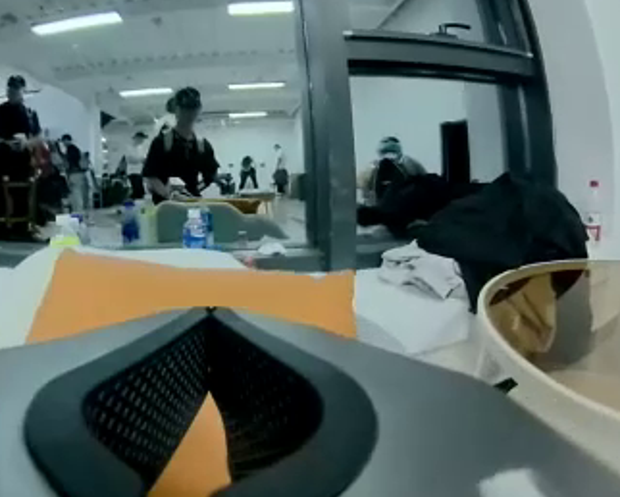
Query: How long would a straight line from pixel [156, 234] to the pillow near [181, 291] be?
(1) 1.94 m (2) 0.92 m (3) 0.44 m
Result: 2
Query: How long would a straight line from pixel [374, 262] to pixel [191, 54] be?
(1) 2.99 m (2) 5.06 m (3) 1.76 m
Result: 2
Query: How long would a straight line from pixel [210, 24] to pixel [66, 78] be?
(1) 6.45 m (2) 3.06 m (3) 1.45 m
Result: 2
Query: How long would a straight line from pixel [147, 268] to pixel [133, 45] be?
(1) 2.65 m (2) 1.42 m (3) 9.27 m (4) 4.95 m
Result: 4
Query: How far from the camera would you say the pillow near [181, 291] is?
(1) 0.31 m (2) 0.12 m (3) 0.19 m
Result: 1
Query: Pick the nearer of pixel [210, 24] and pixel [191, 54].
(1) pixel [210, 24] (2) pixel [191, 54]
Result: 1
